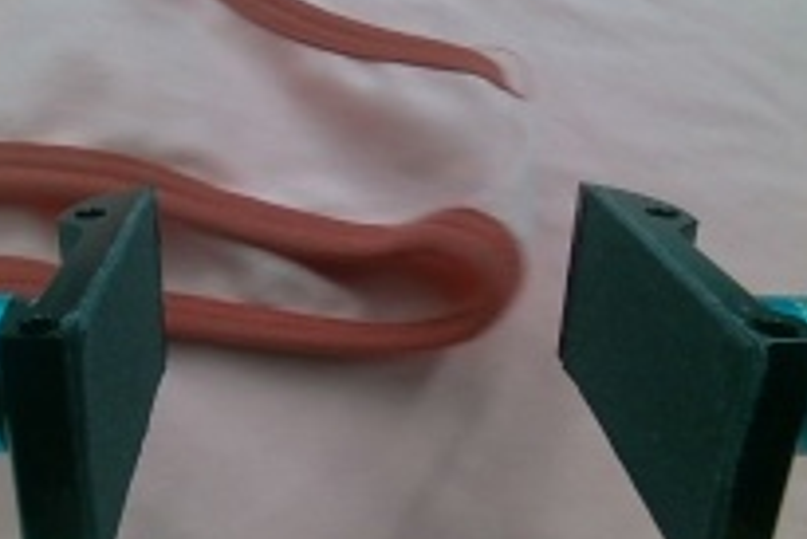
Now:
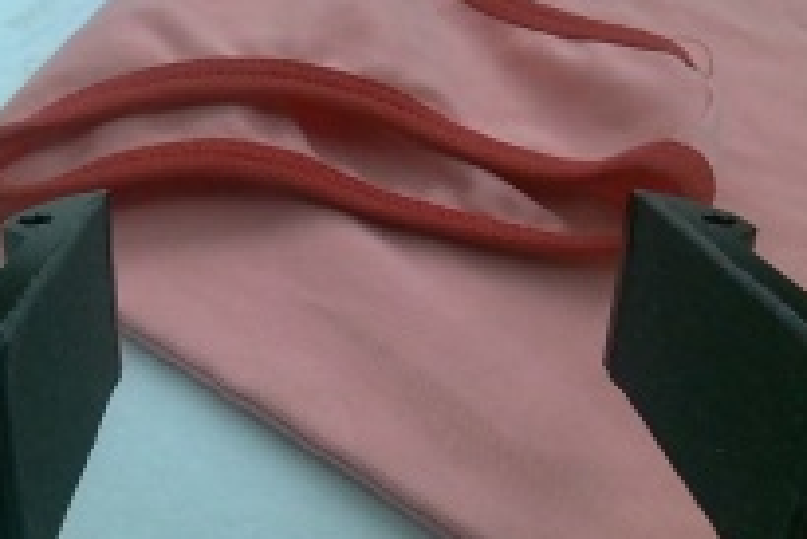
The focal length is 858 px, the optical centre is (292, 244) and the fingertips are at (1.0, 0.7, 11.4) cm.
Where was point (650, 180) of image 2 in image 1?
[443, 262]
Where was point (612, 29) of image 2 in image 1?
[410, 44]
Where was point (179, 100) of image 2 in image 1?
out of view
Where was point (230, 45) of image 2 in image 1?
out of view
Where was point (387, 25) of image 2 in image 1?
[134, 73]
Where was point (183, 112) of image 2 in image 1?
out of view
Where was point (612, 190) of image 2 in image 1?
[408, 268]
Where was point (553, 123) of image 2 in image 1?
[348, 171]
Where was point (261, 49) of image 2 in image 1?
out of view
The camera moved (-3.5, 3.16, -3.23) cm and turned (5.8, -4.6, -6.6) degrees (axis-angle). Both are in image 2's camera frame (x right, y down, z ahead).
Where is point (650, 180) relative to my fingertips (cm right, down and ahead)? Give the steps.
In image 1: (443, 262)
Lens distortion: small
Corrected for the turn = (443, 262) rotated by (-5.8, 4.6, 6.6) degrees = (508, 372)
Disparity in y = 372 − 180 = 192 px
Pixels from centre = 372 − 244 = 128 px
Depth = (focal length × move down − pixels from centre × move ahead) ÷ disparity = (858 × 3.16 − 128 × (-3.23)) ÷ 192 = (2711.28 − (-413.44)) ÷ 192 = 3124.72 ÷ 192 = 16.3 cm
Right of the camera = (x − centre x) × depth ÷ focal length = (650 − 292) × 16.3 ÷ 858 = 6.8 cm
Down from the camera = (y − centre y) × depth ÷ focal length = (180 − 244) × 16.3 ÷ 858 = -1.2 cm
From the fingertips = (right, down, depth) − fingertips = (6.8, -1.2, 16.3) − (1.0, 0.7, 11.4) = (5.8, -1.9, 4.9) cm
Between the fingers? no
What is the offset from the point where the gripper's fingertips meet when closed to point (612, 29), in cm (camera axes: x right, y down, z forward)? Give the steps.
In image 1: (410, 44)
Lens distortion: small
Corrected for the turn = (410, 44) rotated by (-5.8, 4.6, 6.6) degrees = (496, 150)
Disparity in y = 150 − 29 = 121 px
Pixels from centre = 150 − 244 = -94 px
Depth = (focal length × move down − pixels from centre × move ahead) ÷ disparity = (858 × 3.16 − (-94) × (-3.23)) ÷ 121 = (2711.28 − 303.62) ÷ 121 = 2407.66 ÷ 121 = 19.9 cm
Right of the camera = (x − centre x) × depth ÷ focal length = (612 − 292) × 19.9 ÷ 858 = 7.4 cm
Down from the camera = (y − centre y) × depth ÷ focal length = (29 − 244) × 19.9 ÷ 858 = -5.0 cm
From the fingertips = (right, down, depth) − fingertips = (7.4, -5.0, 19.9) − (1.0, 0.7, 11.4) = (6.4, -5.7, 8.5) cm
Between the fingers? no
